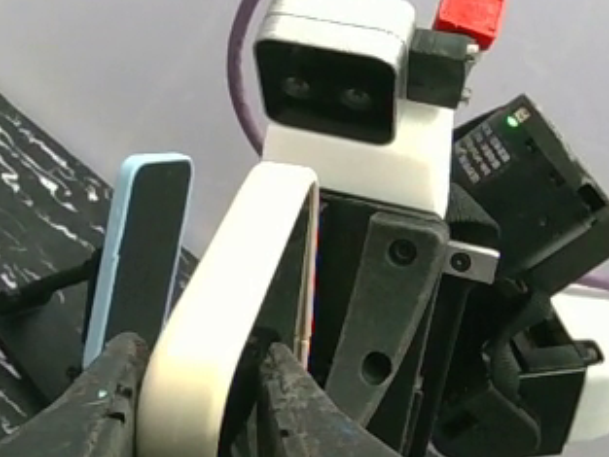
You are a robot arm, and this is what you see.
How far off is pixel column 216, row 393 from pixel column 580, row 193 (centimeters)?
Roughly 22.8 centimetres.

Depth reading at pixel column 598, row 244 (centimeters)?
I'd say 33.2 centimetres.

Is pixel column 573, row 288 nearer the camera than pixel column 306, row 72, or is it the reverse?
Pixel column 306, row 72 is closer.

